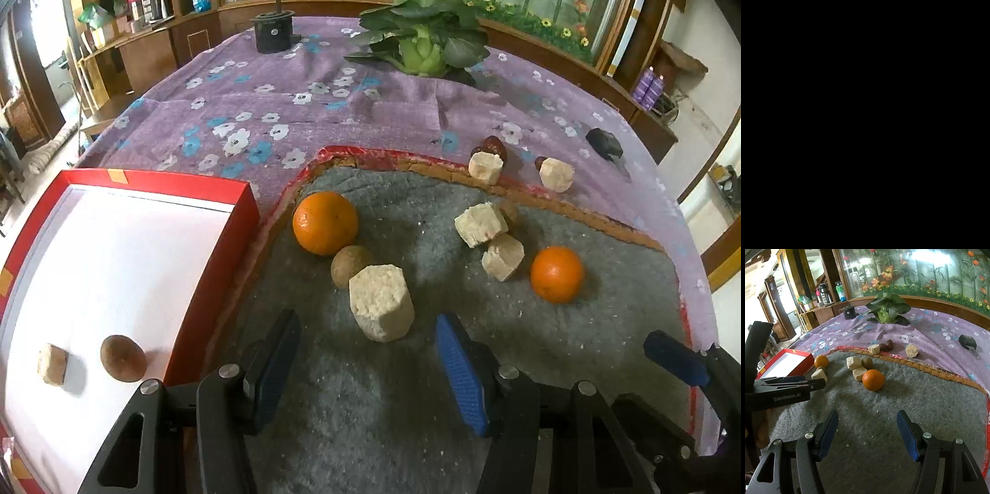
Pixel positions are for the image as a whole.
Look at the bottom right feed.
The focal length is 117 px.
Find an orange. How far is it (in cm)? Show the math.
Position in the image: (873, 380)
Endpoints: (863, 373), (882, 386)
Apparent size = sqrt((882 - 863)^2 + (386 - 373)^2) = 23 px
Actual size ≈ 3.4 cm
Distance = focal length * actual size / apparent size = 117 * 3.4 / 23 = 17.3 cm
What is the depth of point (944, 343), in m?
0.250
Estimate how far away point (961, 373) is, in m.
0.169
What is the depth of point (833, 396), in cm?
19.9
